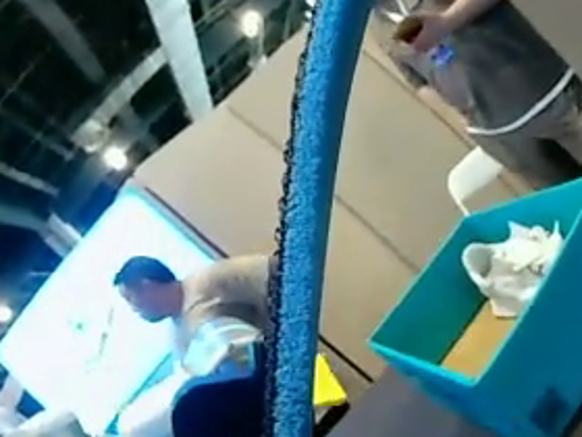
which one is more distant the spot at pixel 61,1 or the spot at pixel 558,192
[A] the spot at pixel 558,192 [B] the spot at pixel 61,1
=> [B]
For this image, determine the depth of the spot at pixel 385,82.
[A] 3.9 m [B] 2.4 m
=> [B]
Let me check the distance from the spot at pixel 385,82 to the spot at pixel 558,192.
[A] 1.0 m [B] 0.5 m [C] 2.1 m [D] 0.2 m
=> [C]
Compute the depth of the spot at pixel 165,50 in camera coordinates.
[A] 5.5 m [B] 7.8 m
=> [A]
Say the depth of the spot at pixel 329,273.
[A] 6.7 m [B] 2.1 m [C] 4.6 m [D] 3.1 m
=> [B]
Along the viewing direction, how far away is the spot at pixel 460,86?
[A] 2.6 m [B] 1.3 m
=> [B]
How far away does the spot at pixel 250,171 sit from the point where this was shot?
[A] 1.1 m [B] 4.4 m [C] 2.2 m [D] 0.6 m
=> [C]
